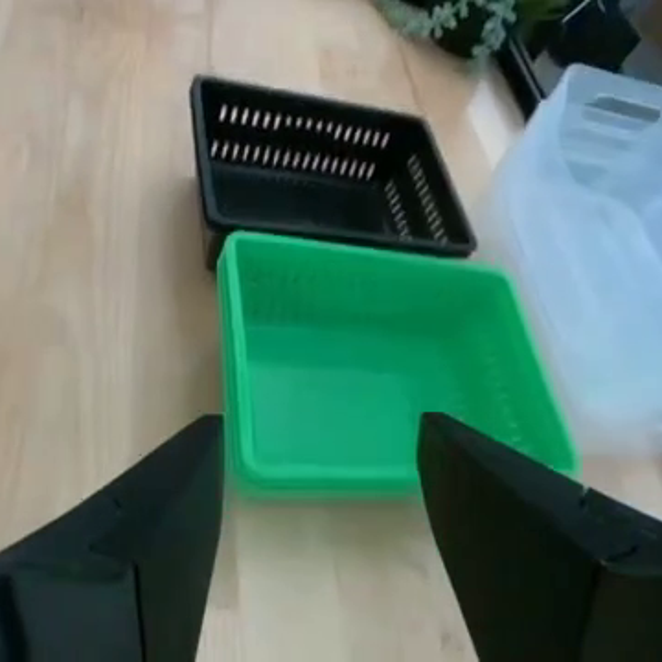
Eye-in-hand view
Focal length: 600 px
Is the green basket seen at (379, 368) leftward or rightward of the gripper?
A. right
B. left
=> A. right
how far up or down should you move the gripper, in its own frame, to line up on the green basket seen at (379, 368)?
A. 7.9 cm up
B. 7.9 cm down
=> B. 7.9 cm down
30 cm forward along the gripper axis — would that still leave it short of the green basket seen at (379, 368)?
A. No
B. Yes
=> A. No
